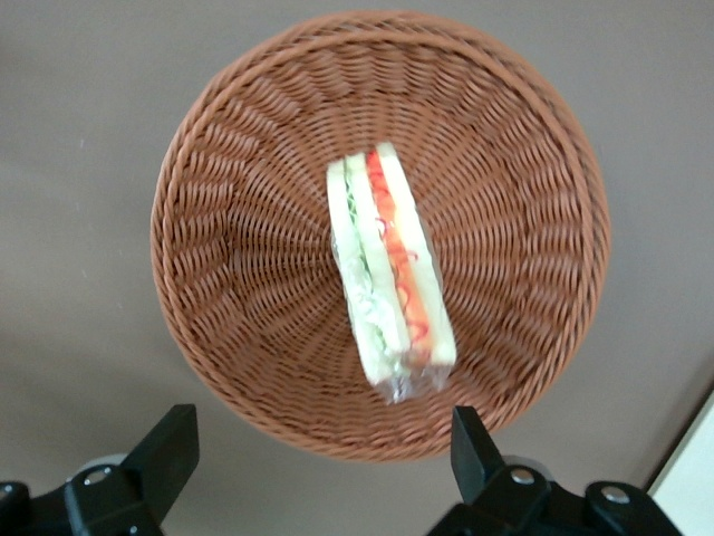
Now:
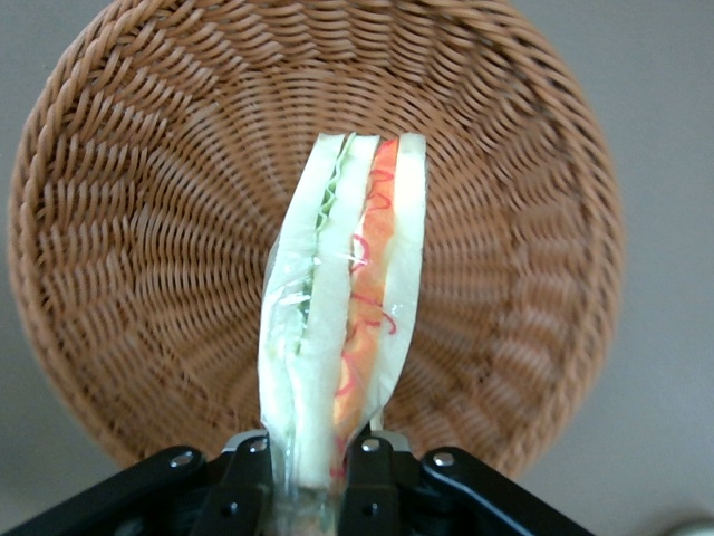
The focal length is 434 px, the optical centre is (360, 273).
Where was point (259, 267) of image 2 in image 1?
[333, 266]
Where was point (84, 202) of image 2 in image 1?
[198, 262]
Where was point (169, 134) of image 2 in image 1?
[236, 194]
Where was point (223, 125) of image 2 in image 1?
[273, 173]
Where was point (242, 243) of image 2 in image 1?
[316, 254]
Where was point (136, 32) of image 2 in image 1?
[204, 133]
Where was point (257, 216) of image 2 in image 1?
[319, 230]
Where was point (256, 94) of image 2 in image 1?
[289, 142]
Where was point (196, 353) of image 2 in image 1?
[306, 346]
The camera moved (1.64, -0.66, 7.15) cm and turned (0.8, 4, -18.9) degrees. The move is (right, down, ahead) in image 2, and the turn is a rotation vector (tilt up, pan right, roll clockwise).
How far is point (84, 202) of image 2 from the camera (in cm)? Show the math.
In image 1: (198, 262)
Lens distortion: small
Without the rotation = (198, 262) rotated by (-0.8, -4, 18.9) degrees = (175, 209)
Shift in x = 175 - 84 = 91 px
Pixels from centre = 175 - 360 = -185 px
Depth = (focal length * move right - pixels from centre * move ahead) / shift = (434 * 1.64 - (-185) * 7.15) / 91 = (711.76 - (-1322.75)) / 91 = 2034.51 / 91 = 22.4 cm
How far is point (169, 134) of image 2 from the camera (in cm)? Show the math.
In image 1: (236, 194)
Lens distortion: small
Without the rotation = (236, 194) rotated by (-0.8, -4, 18.9) degrees = (236, 157)
Shift in x = 236 - 169 = 67 px
Pixels from centre = 236 - 360 = -124 px
Depth = (focal length * move right - pixels from centre * move ahead) / shift = (434 * 1.64 - (-124) * 7.15) / 67 = (711.76 - (-886.6)) / 67 = 1598.36 / 67 = 23.9 cm
